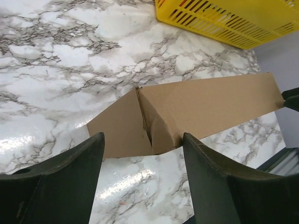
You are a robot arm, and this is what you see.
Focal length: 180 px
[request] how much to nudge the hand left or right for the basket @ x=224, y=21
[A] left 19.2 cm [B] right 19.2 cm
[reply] B
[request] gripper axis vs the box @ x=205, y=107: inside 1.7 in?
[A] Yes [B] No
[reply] B
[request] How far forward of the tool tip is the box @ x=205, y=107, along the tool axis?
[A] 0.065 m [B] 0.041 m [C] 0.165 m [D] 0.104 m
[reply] B
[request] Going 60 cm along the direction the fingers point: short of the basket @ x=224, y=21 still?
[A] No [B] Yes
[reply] A
